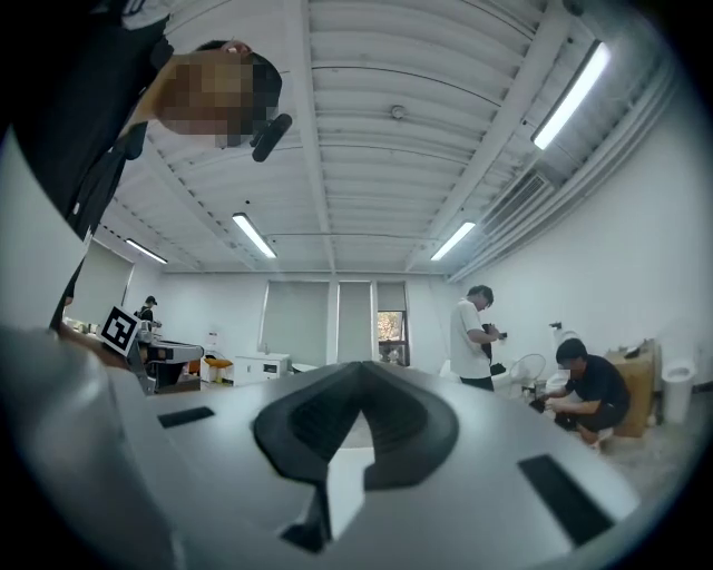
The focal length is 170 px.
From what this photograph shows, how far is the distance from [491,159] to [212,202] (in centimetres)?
351.5

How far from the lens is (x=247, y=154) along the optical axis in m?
1.334

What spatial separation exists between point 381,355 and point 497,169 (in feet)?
13.275

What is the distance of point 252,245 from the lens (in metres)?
3.061

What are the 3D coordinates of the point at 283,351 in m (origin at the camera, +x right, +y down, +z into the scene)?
(-1.726, 1.574, 3.469)

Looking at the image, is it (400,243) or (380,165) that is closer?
(380,165)

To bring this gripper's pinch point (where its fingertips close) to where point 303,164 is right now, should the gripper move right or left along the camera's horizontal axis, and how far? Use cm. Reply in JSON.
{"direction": "left", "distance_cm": 60.8}

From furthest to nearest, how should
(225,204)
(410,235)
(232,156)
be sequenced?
(410,235)
(225,204)
(232,156)

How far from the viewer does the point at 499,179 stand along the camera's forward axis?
61.92 inches

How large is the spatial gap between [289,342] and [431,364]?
3.345 metres

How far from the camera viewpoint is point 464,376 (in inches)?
41.03

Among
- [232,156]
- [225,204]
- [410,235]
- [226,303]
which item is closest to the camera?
[232,156]

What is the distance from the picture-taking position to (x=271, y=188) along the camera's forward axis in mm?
1843

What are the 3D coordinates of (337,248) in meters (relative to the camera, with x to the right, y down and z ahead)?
(-0.459, -0.671, 3.346)

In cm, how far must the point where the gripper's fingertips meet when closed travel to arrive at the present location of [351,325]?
389.9

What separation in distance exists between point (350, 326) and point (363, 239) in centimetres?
202.1

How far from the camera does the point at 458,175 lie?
5.403ft

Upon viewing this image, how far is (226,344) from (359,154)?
462.2 cm

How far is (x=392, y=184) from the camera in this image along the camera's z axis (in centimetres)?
187.1

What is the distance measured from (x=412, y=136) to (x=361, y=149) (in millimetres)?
523

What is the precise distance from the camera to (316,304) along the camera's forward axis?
3.950 metres

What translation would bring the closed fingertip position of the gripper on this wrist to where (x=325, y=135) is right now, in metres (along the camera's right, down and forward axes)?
(-0.314, -1.445, 1.175)

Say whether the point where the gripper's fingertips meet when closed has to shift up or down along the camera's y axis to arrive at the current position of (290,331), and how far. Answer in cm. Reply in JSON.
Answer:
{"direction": "down", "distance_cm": 109.0}

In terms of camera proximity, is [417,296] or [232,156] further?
[417,296]

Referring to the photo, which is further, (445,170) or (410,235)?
(410,235)

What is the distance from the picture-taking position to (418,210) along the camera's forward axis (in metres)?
2.316

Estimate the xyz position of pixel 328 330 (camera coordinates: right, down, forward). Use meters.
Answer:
(-0.726, 1.109, 3.750)
